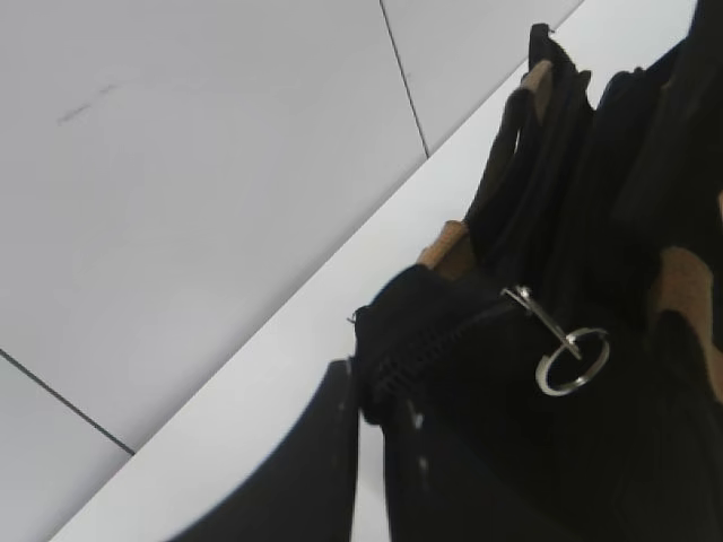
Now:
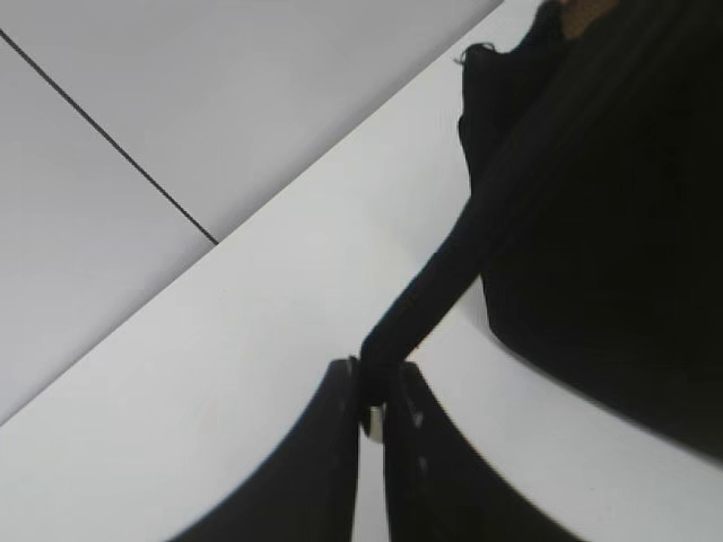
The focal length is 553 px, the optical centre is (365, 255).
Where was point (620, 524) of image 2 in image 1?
out of view
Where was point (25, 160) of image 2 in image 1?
out of view
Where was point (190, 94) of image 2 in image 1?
[104, 312]
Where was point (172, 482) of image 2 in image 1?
out of view
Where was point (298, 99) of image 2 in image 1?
[212, 301]
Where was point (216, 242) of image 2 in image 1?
[132, 452]
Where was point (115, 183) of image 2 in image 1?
[24, 409]
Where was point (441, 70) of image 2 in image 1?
[341, 262]
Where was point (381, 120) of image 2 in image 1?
[292, 310]
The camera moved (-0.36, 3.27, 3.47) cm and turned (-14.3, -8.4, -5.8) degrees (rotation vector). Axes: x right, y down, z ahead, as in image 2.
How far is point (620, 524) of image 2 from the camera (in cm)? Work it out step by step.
Same point in image 1: out of view, so can't triangulate
Depth by eye ≈ 23.6 cm
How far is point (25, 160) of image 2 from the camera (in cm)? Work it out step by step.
Same point in image 1: out of view, so can't triangulate
Depth by eye ≈ 34.3 cm
